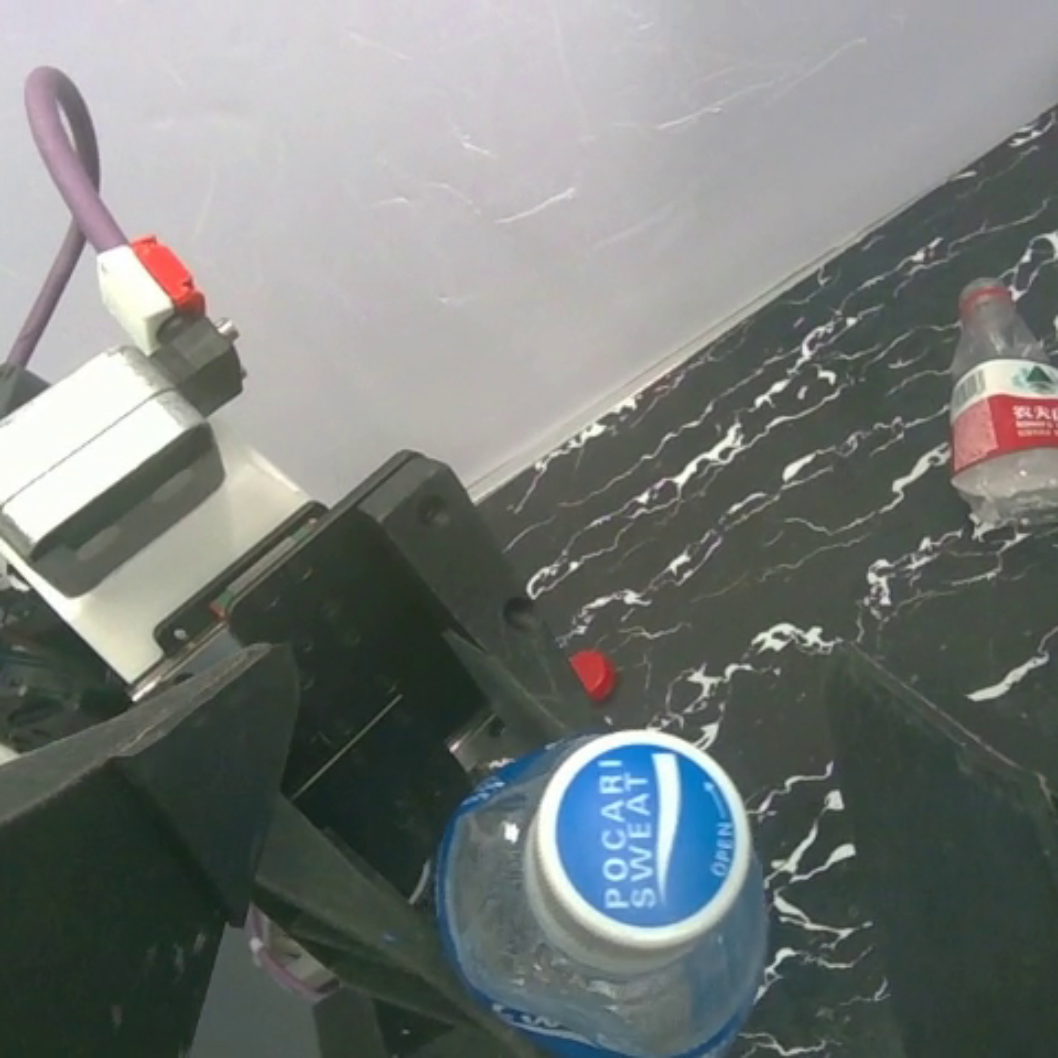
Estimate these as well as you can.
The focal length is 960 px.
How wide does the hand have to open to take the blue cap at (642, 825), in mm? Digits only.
29
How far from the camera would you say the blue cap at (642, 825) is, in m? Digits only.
0.127
